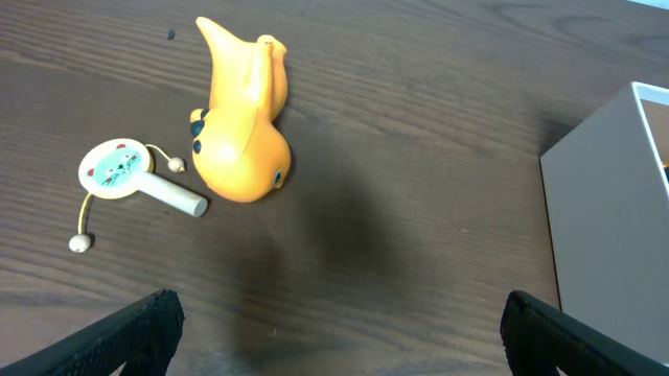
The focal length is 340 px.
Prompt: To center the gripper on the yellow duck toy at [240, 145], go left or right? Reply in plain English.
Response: Left, as far as I can tell.

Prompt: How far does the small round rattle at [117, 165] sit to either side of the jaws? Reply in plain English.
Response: About 17 cm to the left.

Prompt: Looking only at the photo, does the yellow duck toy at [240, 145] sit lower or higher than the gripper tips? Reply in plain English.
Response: In the photo, the yellow duck toy at [240, 145] appears higher than the gripper tips.

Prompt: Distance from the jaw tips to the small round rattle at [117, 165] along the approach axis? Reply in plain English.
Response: Approximately 17 cm.

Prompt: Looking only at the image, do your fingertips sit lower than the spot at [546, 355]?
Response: No.

